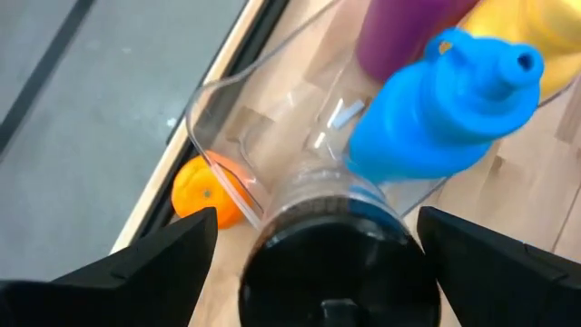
Measured against the claw, the blue bottle lies right.
To be in line with the small orange, the fingertips should slide 93 millimetres left.
Only counting the approach direction, the small orange is forward of the fingertip plane by 137 millimetres.
In my own camera frame, to point at the blue bottle I have to go up.
